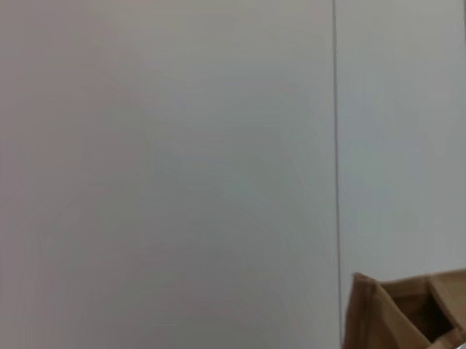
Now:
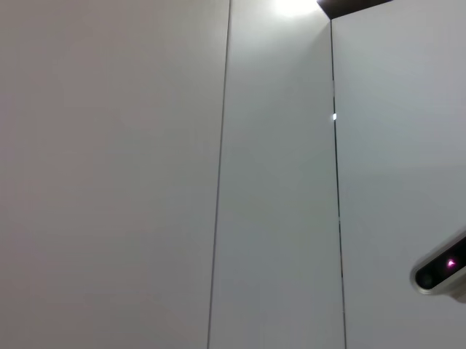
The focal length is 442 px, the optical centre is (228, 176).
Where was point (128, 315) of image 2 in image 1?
[258, 134]
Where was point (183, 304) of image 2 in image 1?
[305, 124]
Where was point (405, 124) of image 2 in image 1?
out of view
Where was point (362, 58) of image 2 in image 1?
out of view
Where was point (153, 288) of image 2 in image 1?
[277, 109]
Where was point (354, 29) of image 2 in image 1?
out of view
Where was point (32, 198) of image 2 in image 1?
[159, 26]
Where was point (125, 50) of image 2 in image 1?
out of view
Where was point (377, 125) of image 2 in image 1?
out of view
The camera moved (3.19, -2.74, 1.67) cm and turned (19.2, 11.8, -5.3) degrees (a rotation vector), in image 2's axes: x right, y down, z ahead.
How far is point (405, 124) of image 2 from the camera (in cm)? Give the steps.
Match in image 1: out of view, so can't triangulate
Depth by eye: about 91.4 cm
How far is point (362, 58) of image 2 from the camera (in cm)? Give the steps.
Match in image 1: out of view, so can't triangulate
Depth by eye: about 100.8 cm
